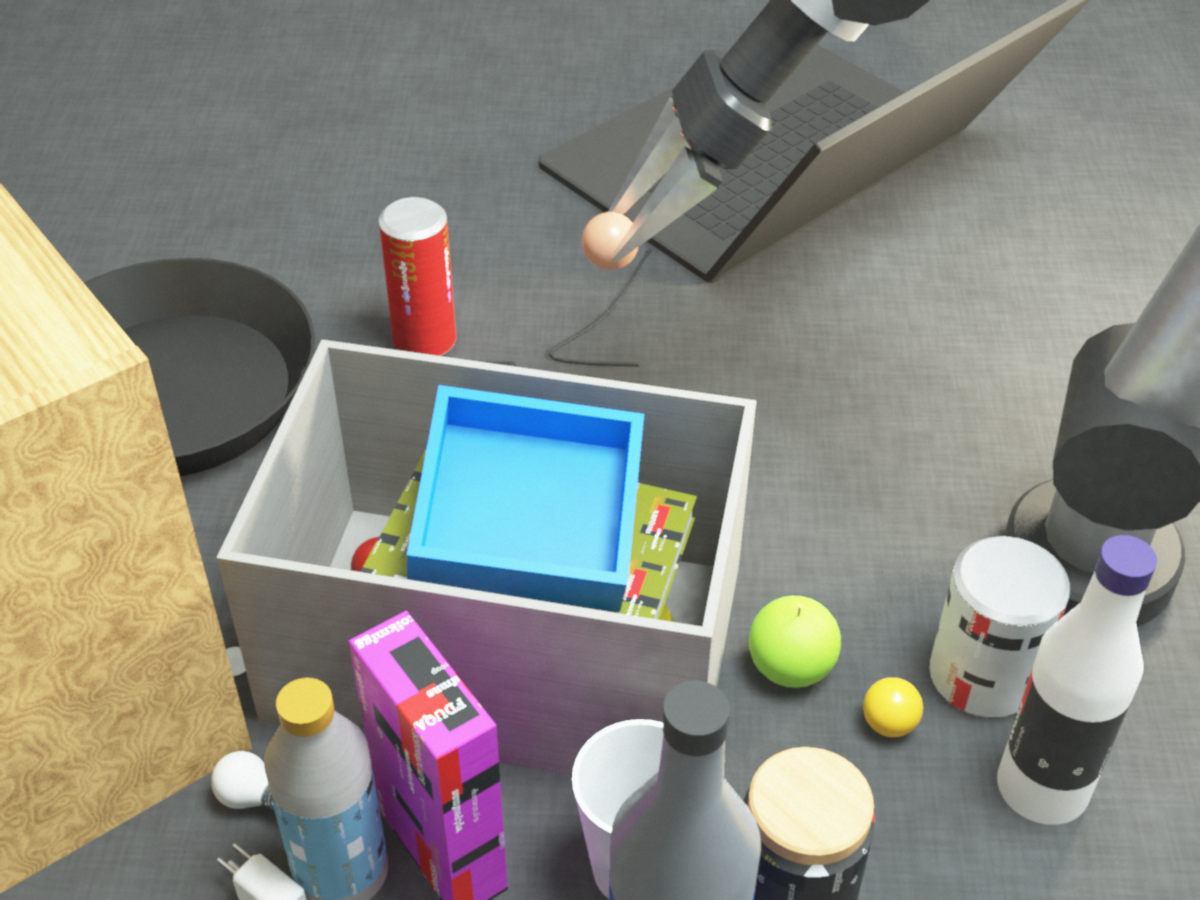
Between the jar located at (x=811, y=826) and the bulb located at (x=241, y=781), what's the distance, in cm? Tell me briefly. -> They're about 36.7 centimetres apart.
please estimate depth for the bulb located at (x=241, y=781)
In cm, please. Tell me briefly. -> About 100.3 centimetres from the camera.
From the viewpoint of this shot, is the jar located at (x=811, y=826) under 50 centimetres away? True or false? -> False
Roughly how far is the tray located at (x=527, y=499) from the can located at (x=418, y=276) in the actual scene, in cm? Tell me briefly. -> Looks like 30.3 centimetres.
